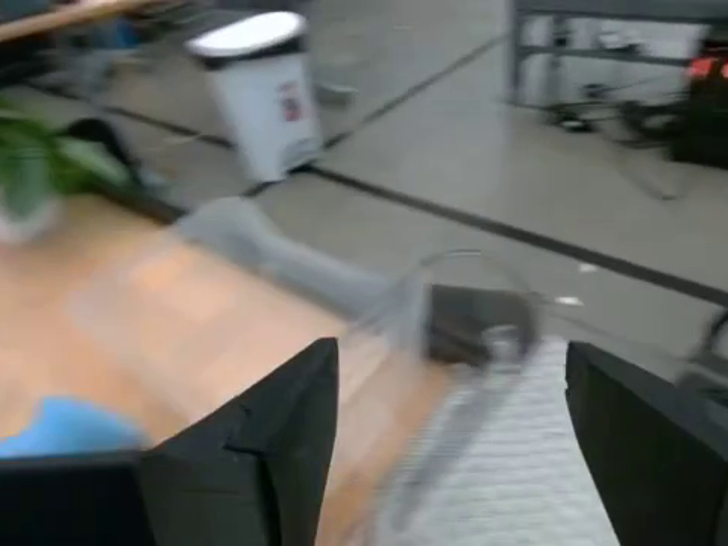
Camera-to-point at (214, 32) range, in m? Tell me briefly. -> Close to 2.13 metres.
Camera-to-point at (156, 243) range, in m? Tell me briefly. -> Close to 0.51 metres.
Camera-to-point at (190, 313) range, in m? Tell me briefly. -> Close to 0.42 metres.
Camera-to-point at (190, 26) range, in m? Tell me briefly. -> Close to 4.72 metres.
